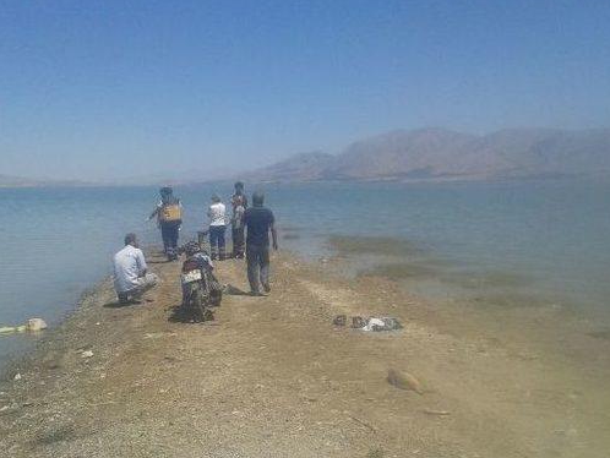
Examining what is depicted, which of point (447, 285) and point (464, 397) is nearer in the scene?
point (464, 397)

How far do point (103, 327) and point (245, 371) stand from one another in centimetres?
513

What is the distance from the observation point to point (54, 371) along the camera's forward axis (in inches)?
379

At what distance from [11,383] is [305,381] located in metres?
4.89

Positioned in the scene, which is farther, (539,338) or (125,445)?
(539,338)

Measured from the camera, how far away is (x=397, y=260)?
22.5m

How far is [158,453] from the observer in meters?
5.95

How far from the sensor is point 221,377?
323 inches

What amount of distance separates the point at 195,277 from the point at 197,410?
458cm

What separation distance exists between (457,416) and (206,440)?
2.78 metres

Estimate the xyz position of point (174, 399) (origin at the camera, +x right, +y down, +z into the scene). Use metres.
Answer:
(-1.66, 2.18, 7.45)

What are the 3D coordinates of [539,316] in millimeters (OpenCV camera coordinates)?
(5006, 1876, 12488)

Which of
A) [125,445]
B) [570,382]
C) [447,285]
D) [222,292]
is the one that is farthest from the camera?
[447,285]

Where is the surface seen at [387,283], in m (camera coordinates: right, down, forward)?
(2.37, 1.57, 16.81)

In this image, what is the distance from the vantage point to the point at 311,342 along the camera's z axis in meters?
9.85

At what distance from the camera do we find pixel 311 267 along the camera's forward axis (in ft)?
66.3

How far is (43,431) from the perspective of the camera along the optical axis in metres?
7.01

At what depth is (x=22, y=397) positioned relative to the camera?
28.1 feet

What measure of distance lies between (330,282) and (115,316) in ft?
20.0

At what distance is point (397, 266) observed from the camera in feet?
68.0

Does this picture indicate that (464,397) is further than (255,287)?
No

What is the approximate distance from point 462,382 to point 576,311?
21.3ft

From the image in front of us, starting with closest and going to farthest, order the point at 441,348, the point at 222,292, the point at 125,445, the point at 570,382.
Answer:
the point at 125,445, the point at 570,382, the point at 441,348, the point at 222,292
